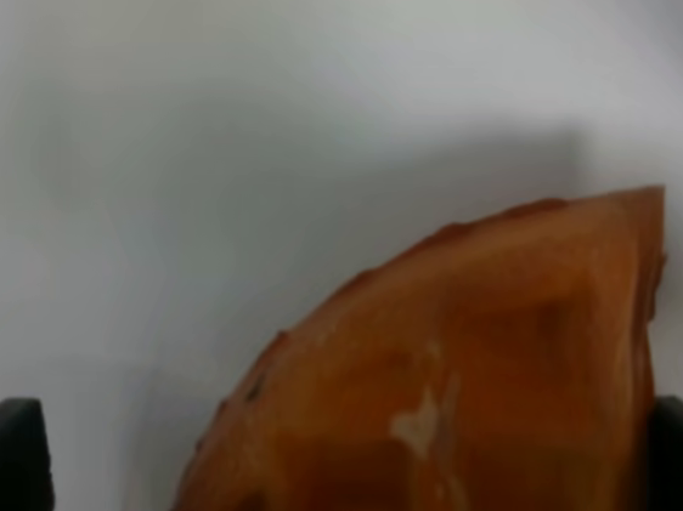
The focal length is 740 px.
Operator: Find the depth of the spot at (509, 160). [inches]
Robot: Maybe 4.4 inches.
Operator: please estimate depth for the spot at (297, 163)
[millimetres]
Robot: Close to 118 millimetres.
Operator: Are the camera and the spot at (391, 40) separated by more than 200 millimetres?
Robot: No
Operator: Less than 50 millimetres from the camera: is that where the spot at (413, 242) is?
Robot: No
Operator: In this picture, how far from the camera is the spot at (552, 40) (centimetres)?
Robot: About 11.0 centimetres.
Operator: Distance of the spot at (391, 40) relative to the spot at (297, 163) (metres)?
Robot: Close to 0.024 metres.
